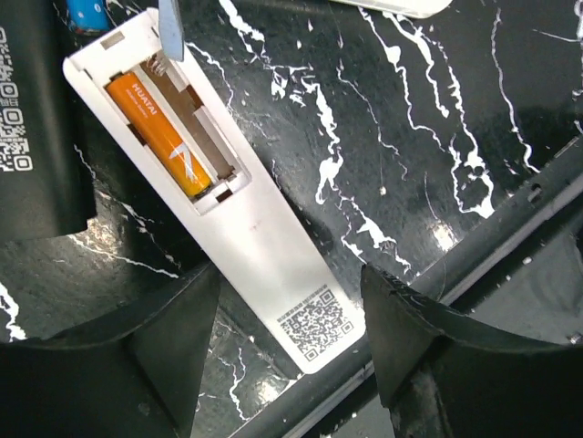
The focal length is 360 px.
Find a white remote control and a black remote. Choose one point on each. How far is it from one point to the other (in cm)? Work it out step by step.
White remote control: at (264, 265), depth ≈ 13.9 cm
Black remote: at (36, 128), depth ≈ 10.8 cm
Difference across the image ≈ 8.2 cm
Depth difference = 13.9 − 10.8 = 3.1 cm
Straight-line distance = √(difference across the image² + depth difference²) = √(8.2² + 3.1²) = 8.8 cm
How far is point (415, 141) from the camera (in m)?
0.168
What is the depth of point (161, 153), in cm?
11.7
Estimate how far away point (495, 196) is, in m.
0.192
